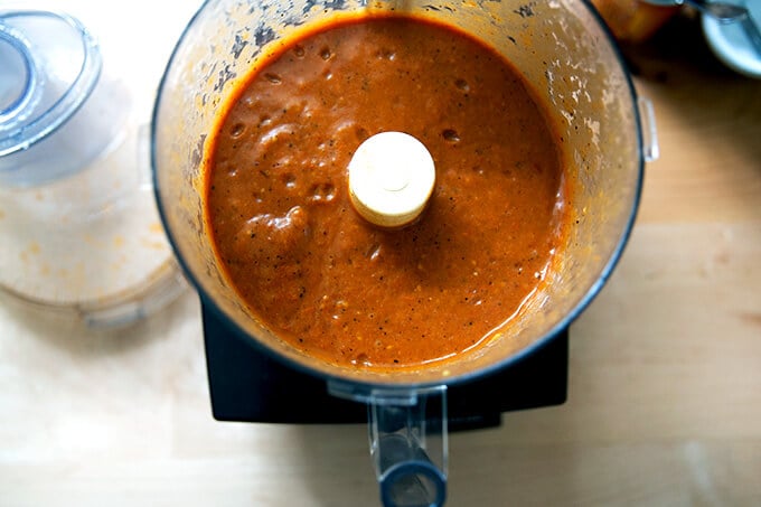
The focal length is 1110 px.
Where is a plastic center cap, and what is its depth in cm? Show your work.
Position in the image: (391, 179)
Edges: (383, 226), (400, 132)
Size in pixels = sqrt((400 - 383)^2 + (226 - 132)^2) = 96 px
True size ≈ 4.8 cm
Depth = focal length * true size / size in pixels = 1110 * 4.8 / 96 = 55.5 cm
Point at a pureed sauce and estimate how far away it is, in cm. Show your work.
Position in the image: (350, 254)
Edges: (209, 157), (562, 231)
Size in pixels = sqrt((562 - 209)^2 + (231 - 157)^2) = 361 px
True size ≈ 18.8 cm
Depth = focal length * true size / size in pixels = 1110 * 18.8 / 361 = 57.8 cm
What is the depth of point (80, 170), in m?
0.683
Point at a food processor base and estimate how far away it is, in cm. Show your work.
Position in the image: (312, 402)
Edges: (208, 378), (564, 392)
Size in pixels = sqrt((564 - 208)^2 + (392 - 378)^2) = 356 px
True size ≈ 19.1 cm
Depth = focal length * true size / size in pixels = 1110 * 19.1 / 356 = 59.6 cm
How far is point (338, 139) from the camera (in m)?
0.582
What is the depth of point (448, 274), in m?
0.577
